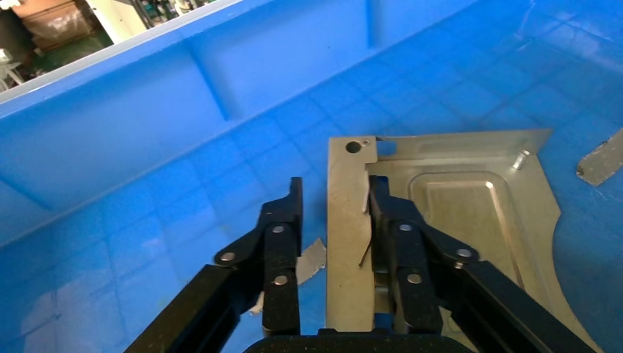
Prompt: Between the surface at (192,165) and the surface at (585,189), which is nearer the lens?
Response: The surface at (585,189), I think.

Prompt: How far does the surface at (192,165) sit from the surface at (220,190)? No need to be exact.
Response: Just about 4 cm.

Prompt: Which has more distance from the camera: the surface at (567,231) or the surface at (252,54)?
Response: The surface at (252,54) is further away.

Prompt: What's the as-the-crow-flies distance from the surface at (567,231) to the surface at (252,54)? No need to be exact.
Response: Around 24 cm, point to point.

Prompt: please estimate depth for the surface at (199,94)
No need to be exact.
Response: 24 cm from the camera.

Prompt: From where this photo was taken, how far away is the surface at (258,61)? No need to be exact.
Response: The camera is 25 cm from the surface at (258,61).

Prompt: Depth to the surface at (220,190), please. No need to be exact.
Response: Depth: 24 cm.

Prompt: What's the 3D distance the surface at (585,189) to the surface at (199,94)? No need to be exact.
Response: 27 cm or so.

